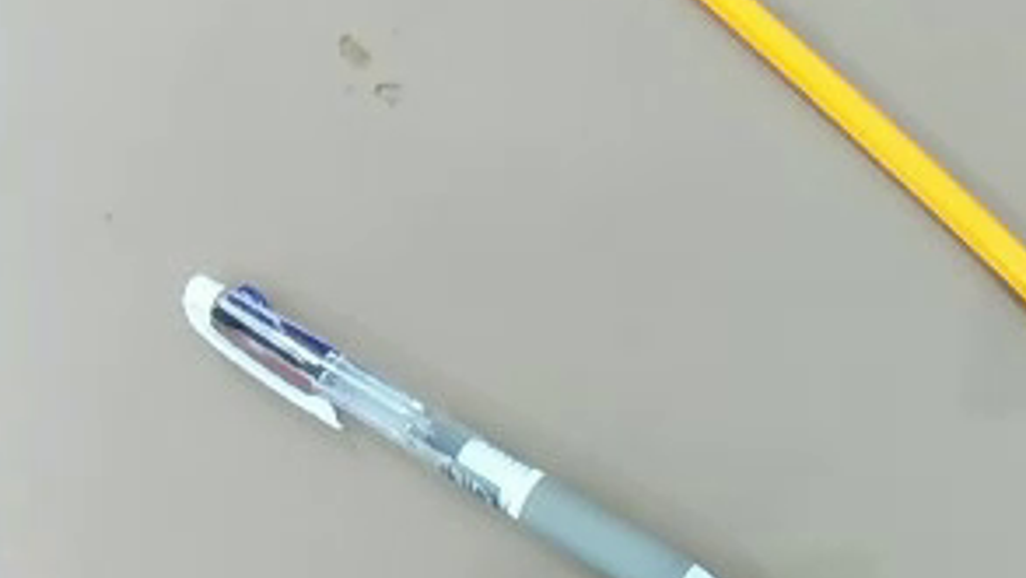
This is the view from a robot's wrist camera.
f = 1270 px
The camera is 25.1 cm above the tabletop.
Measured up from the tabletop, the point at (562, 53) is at 0.0 cm.
